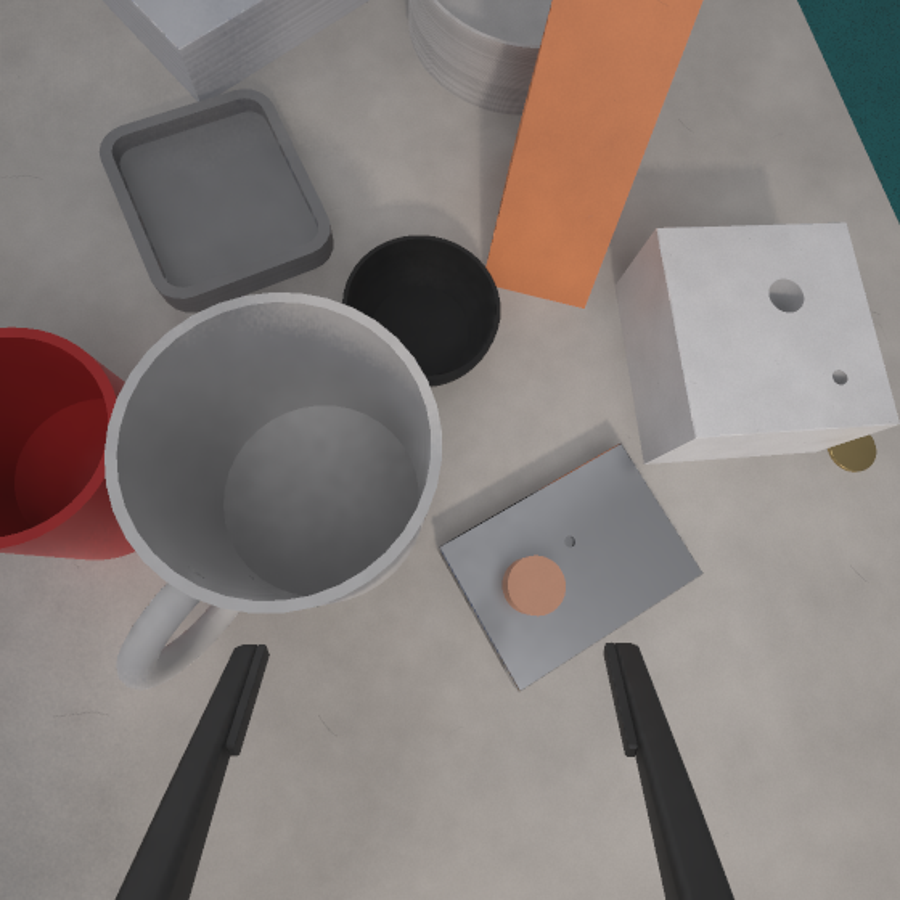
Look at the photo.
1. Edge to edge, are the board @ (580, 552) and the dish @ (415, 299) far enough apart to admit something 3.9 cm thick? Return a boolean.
True
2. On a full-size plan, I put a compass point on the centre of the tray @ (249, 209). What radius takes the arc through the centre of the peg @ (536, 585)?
22.3 cm
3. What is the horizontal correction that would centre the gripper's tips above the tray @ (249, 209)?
21.1 cm
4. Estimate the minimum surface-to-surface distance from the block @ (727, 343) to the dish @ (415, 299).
6.3 cm
